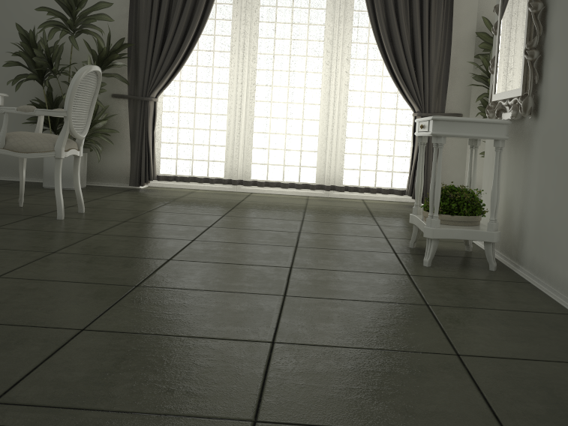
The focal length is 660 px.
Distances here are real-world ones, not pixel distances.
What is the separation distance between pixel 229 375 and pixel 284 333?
43 cm

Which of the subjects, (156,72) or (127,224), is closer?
(127,224)

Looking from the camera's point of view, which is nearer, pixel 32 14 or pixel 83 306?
pixel 83 306

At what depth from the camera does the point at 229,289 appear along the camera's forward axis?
2800mm

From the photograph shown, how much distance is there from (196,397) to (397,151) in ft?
17.8

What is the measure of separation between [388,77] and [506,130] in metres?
3.38

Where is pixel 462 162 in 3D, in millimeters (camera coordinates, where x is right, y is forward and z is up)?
(1852, 6807, 525)

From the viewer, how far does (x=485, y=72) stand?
6322 millimetres

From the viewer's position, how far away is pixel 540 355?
2.14 m

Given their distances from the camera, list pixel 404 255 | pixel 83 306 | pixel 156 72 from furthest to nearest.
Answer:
pixel 156 72 → pixel 404 255 → pixel 83 306

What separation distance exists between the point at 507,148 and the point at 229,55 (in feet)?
12.1

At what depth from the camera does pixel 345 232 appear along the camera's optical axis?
182 inches

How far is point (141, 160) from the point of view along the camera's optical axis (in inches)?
265

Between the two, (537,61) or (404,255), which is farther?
(404,255)

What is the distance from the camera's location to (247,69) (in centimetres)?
681

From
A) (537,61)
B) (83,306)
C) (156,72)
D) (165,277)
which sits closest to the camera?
(83,306)

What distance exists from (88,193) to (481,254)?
3749mm

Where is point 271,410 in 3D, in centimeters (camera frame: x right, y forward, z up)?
(-3, 162, -47)

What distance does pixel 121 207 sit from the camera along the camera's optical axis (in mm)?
5343

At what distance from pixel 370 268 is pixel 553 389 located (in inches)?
63.6

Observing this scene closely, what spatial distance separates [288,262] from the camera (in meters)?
3.47

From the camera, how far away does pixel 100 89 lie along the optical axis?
6.39 meters

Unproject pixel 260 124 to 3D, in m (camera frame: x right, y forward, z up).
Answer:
(-0.24, 6.88, 0.92)
